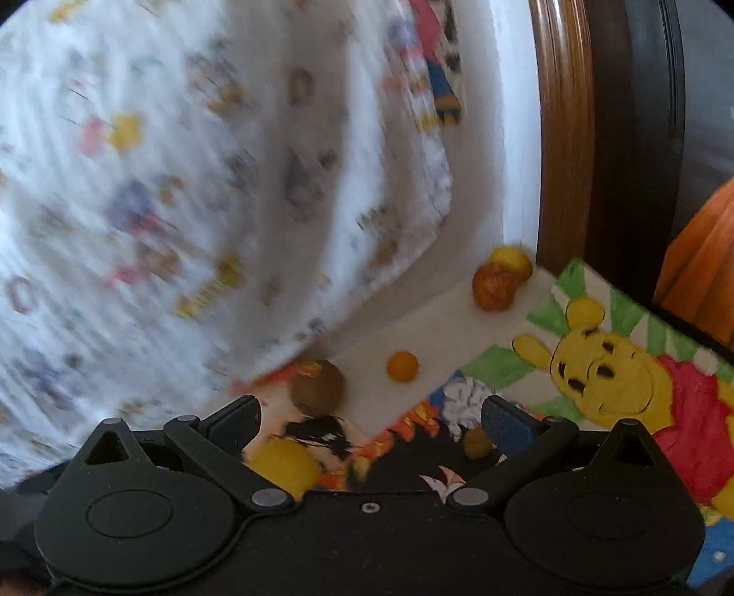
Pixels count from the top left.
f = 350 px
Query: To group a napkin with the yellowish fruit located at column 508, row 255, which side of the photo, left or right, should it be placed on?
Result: right
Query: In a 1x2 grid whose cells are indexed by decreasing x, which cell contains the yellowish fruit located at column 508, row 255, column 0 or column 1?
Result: column 0
